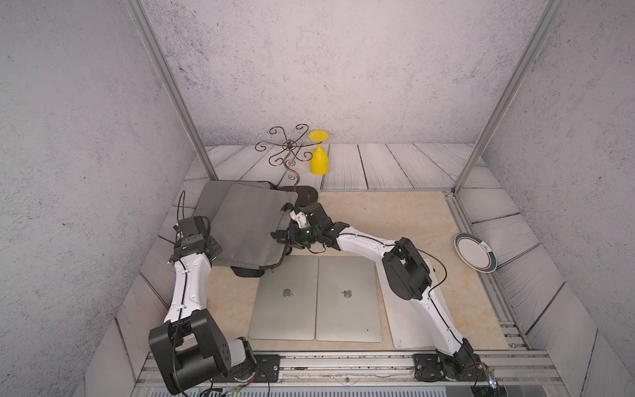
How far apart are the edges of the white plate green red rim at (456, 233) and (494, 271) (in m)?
0.190
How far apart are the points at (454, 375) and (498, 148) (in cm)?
82.0
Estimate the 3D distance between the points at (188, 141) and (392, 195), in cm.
93.4
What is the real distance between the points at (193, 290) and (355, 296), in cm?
56.1
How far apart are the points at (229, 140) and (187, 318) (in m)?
0.816
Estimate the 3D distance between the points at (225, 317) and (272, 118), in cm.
75.3
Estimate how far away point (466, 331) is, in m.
0.818
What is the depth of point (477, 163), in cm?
110.6
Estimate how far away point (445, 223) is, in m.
1.109
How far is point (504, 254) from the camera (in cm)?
94.8
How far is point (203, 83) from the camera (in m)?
0.886
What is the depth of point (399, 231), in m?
1.091
